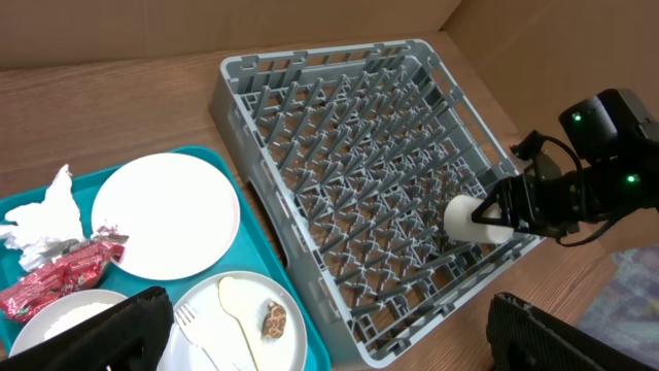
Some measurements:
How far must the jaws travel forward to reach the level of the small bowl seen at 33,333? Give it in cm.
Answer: Roughly 17.0 centimetres ahead of the tips.
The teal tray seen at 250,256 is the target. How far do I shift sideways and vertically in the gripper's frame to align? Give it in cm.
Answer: It's 11.9 centimetres to the left and 24.0 centimetres down.
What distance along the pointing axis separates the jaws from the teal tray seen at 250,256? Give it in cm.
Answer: Close to 33.1 centimetres.
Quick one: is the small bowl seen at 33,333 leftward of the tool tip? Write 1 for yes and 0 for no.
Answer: 1
